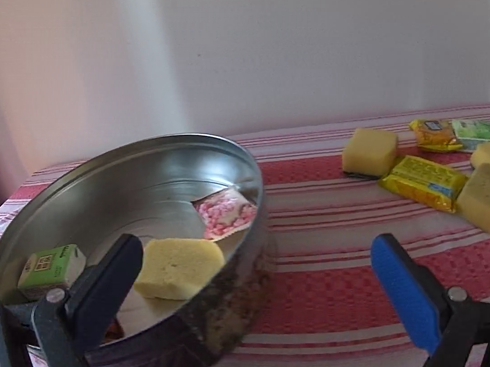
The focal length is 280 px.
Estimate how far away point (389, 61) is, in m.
0.365
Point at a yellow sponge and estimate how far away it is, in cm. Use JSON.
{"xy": [370, 153], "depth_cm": 26.0}
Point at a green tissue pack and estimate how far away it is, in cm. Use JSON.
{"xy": [49, 269], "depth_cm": 17.3}
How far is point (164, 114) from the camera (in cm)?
43.4
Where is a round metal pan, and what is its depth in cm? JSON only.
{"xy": [139, 190], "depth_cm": 29.9}
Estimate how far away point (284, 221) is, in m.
0.240
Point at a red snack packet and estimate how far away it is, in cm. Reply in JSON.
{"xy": [227, 212], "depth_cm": 22.6}
